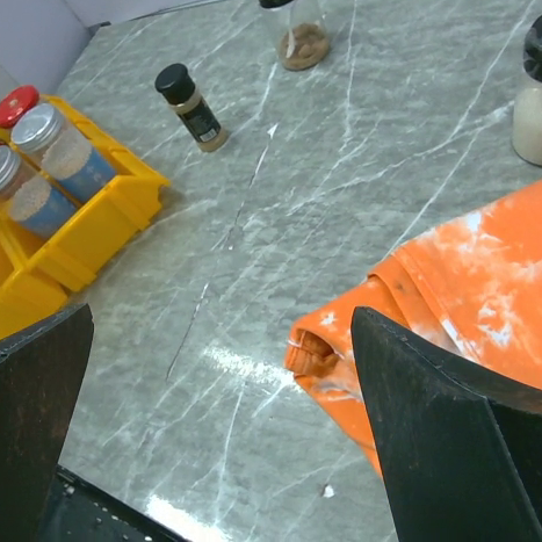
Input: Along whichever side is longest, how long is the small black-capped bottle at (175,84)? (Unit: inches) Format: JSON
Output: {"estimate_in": 4.3}
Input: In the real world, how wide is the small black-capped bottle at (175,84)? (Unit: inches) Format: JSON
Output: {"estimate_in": 1.3}
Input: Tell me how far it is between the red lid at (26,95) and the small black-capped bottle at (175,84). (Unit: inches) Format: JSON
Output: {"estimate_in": 7.9}
